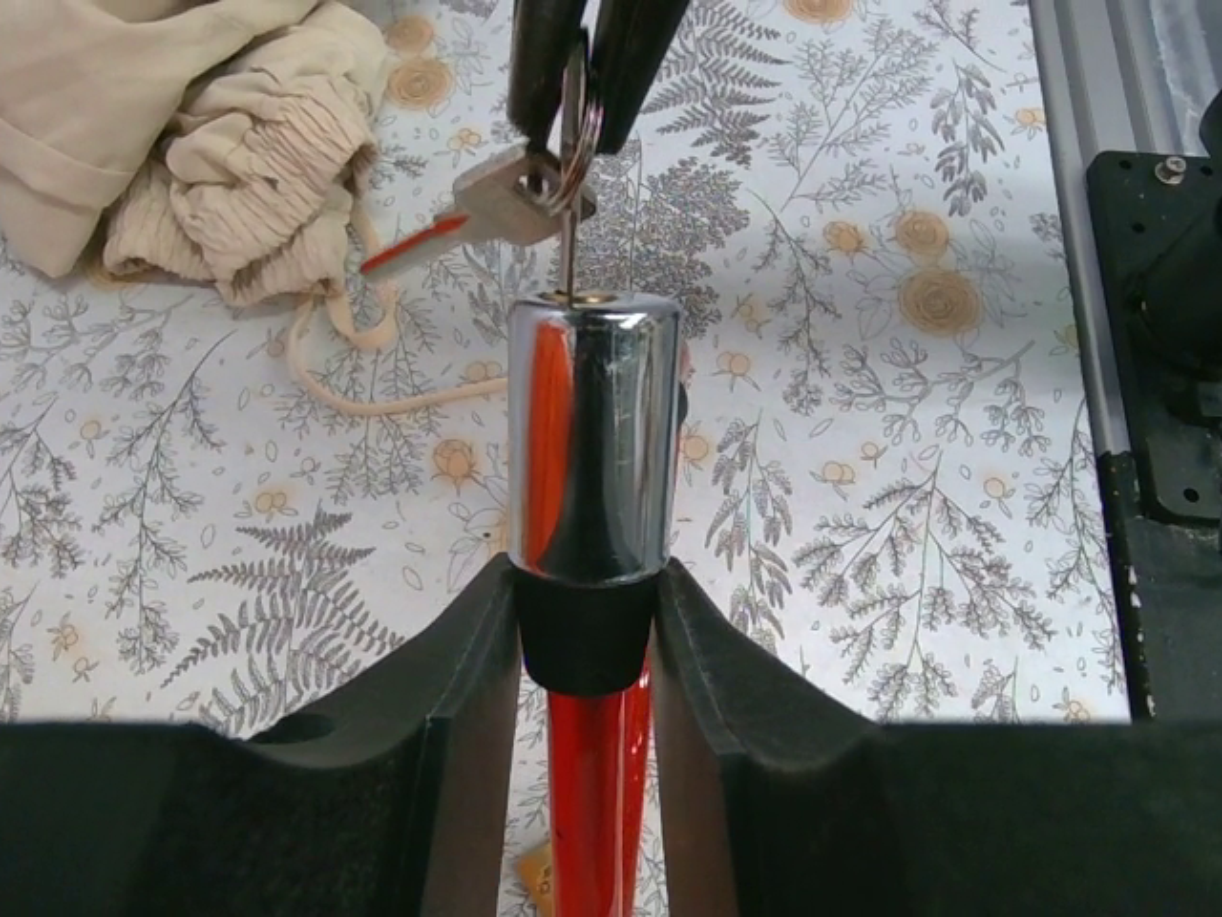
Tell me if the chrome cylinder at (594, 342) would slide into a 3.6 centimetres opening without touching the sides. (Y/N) Y
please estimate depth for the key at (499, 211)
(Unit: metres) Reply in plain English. The key at (499, 211) appears at a camera distance of 0.120 metres.
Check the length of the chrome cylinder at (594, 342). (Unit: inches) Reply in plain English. End to end, the chrome cylinder at (594, 342) spans about 1.6 inches.
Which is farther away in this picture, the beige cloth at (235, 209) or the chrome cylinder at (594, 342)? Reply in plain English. Comparing the chrome cylinder at (594, 342) and the beige cloth at (235, 209), the more distant object is the beige cloth.
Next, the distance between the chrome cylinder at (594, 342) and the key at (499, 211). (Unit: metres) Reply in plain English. The key at (499, 211) lies at a distance from the chrome cylinder at (594, 342) of about 0.028 metres.
